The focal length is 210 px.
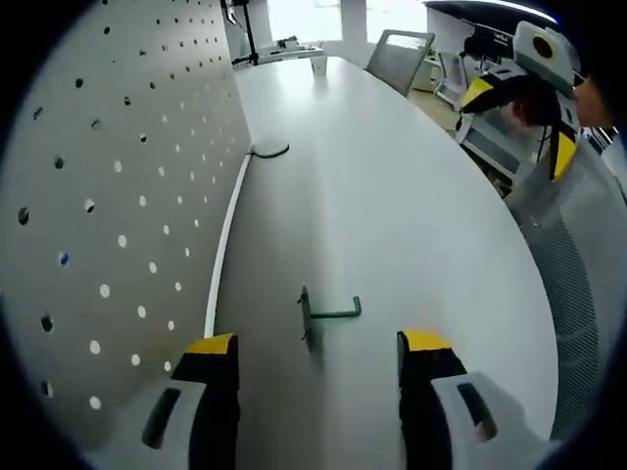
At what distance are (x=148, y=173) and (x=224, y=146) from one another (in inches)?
4.81

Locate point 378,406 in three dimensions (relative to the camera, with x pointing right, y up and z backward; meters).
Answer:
(0.042, -0.114, -0.102)

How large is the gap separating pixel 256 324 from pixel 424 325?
128mm

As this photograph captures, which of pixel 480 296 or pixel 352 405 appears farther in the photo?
pixel 480 296

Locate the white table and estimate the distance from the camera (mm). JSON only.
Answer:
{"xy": [393, 215], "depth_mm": 194}

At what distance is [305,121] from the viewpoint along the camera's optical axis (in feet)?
1.083

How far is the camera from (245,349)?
5.19 inches

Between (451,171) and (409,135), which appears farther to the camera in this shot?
(409,135)

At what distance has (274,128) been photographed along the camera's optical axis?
0.321 metres

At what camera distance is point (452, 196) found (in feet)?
0.679

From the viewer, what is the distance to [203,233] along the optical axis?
149mm

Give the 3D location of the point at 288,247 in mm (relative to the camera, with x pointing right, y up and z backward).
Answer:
(-24, -7, -181)

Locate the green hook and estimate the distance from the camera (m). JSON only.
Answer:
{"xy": [323, 313], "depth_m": 0.139}

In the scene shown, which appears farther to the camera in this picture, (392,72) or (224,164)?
(392,72)

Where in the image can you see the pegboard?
(109, 196)

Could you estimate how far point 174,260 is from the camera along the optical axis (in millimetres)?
109

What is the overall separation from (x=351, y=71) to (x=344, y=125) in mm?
635

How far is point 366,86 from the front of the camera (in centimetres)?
49.0

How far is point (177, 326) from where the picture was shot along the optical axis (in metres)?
0.101

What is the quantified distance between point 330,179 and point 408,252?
118 mm
